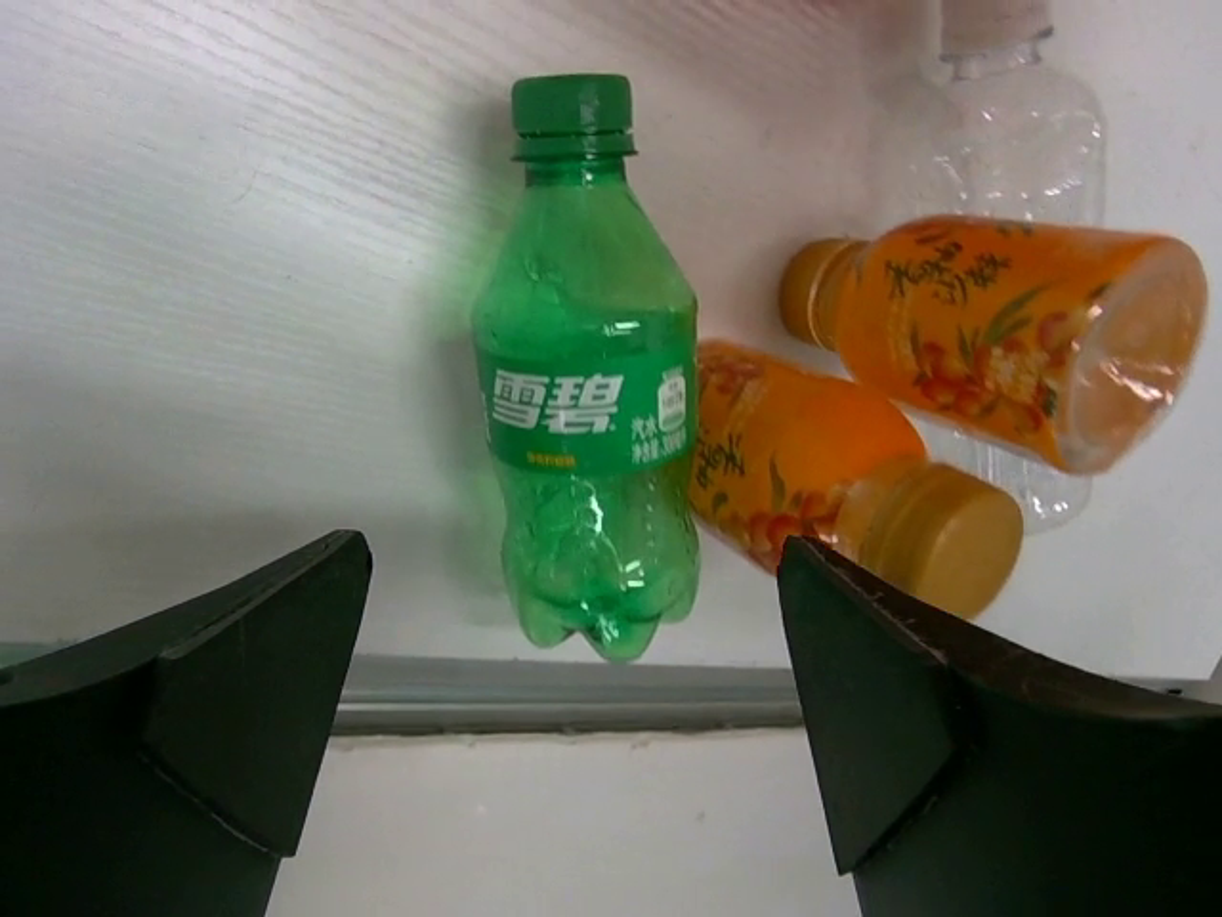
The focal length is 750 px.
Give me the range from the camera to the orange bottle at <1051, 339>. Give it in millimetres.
About 177 mm.
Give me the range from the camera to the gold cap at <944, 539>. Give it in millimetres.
About 174 mm.
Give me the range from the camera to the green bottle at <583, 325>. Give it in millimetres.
About 181 mm.
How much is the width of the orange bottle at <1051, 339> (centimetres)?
About 6 cm.
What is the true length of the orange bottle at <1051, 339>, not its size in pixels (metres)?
Around 0.12 m long.
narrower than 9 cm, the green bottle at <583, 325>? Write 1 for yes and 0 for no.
1
